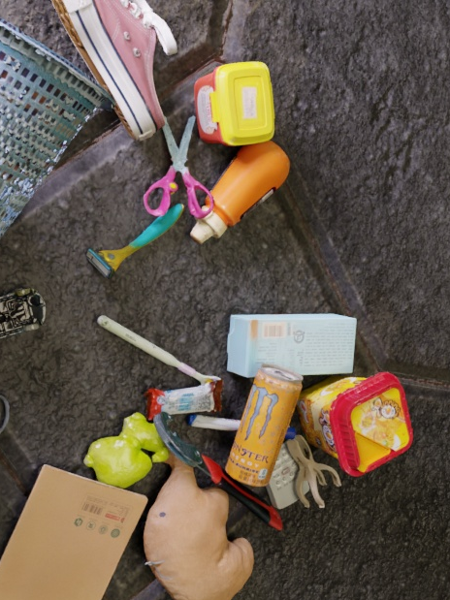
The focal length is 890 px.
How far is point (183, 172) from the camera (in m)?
1.04
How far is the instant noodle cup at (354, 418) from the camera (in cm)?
116.9
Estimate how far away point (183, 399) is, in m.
1.08
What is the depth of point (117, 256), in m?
1.03
